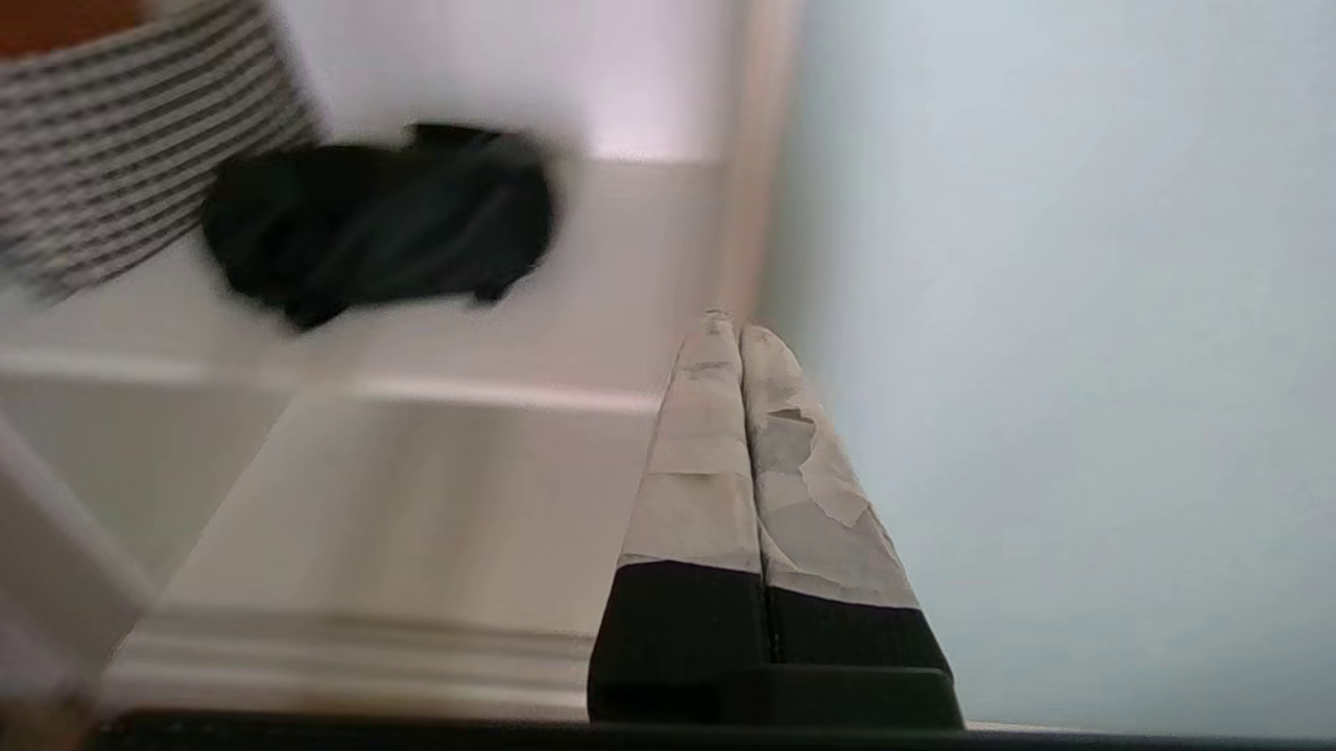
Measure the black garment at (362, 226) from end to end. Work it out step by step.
Actual size ≈ 33.6 cm
Opposite edges: (209, 249), (552, 198)
Apparent size = √((552 - 209)² + (249 - 198)²) = 347 px
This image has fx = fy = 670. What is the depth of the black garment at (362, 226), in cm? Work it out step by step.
Distance from the camera = focal length · actual size / apparent size = 670 · 33.6 / 347 = 64.9 cm
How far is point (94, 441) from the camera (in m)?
0.787
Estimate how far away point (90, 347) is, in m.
0.631
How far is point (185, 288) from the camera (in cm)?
70.5
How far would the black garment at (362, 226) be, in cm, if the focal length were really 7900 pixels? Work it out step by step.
Distance from the camera = focal length · actual size / apparent size = 7900 · 33.6 / 347 = 765.0 cm
